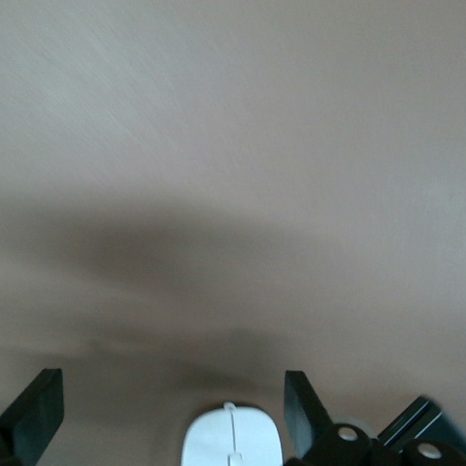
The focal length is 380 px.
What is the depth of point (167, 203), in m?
0.187
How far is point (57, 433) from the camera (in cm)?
20.2
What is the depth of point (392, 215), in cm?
21.0
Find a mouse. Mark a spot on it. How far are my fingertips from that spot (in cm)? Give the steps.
Where the fingertips would meet: pixel (174, 379), depth ≈ 16.4 cm
Mouse: pixel (231, 437), depth ≈ 21.3 cm
Forward = object depth - fingertip depth = 21.3 - 16.4 = 4.9 cm
Right of the fingertips ≈ 2.9 cm
Down from the fingertips ≈ 5.2 cm
Distance = √(forward² + right² + down²) = √(4.9² + 2.9² + 5.2²) = 7.7 cm
